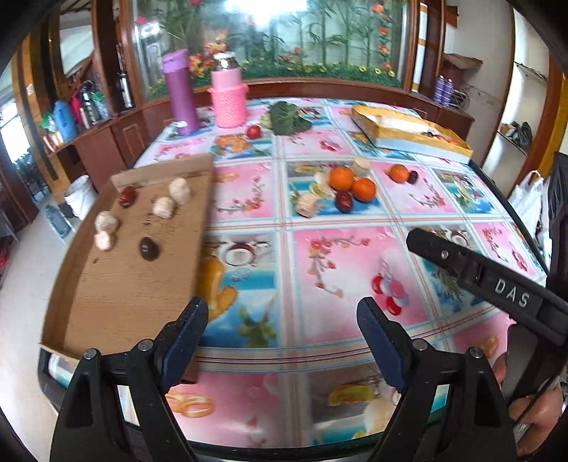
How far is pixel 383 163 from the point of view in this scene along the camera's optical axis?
1.136ft

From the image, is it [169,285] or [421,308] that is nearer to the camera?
[421,308]

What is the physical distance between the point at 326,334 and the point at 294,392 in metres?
0.057

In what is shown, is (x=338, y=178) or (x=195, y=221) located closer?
(x=195, y=221)

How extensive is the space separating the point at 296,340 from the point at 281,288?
2.02 inches

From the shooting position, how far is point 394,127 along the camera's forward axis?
46.9 cm

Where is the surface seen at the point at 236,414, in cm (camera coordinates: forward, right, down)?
(12.4, -3.6, 13.4)

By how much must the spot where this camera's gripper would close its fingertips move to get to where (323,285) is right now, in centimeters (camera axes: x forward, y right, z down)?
(7.1, 3.9, 0.9)

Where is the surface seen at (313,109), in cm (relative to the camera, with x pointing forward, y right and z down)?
(51.6, 8.3, -35.2)

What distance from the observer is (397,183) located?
30.8 cm

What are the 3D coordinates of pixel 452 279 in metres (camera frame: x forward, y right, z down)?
(0.193, 0.195, 0.046)

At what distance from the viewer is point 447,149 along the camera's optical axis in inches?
14.14

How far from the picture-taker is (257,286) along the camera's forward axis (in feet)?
0.661

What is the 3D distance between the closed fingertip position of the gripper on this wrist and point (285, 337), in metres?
0.061

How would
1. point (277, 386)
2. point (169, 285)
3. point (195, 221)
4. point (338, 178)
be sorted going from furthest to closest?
point (338, 178)
point (195, 221)
point (169, 285)
point (277, 386)

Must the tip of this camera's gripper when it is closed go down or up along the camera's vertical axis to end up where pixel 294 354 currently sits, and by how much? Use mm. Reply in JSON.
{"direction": "down", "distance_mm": 58}

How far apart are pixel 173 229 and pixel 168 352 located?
0.689 feet

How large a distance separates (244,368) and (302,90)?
4.531 ft

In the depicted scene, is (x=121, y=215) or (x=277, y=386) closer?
(x=277, y=386)

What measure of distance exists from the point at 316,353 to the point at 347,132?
17.77 inches

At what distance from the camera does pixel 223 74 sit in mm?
359

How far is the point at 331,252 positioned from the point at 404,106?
5.037 ft

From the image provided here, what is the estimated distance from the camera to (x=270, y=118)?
16.02 inches

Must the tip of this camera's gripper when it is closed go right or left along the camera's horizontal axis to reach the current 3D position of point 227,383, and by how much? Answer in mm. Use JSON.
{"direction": "left", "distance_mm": 44}

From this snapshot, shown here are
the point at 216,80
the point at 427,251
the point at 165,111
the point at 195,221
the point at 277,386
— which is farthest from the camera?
the point at 165,111

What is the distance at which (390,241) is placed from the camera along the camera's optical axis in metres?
0.234

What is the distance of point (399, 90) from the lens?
3.483 ft
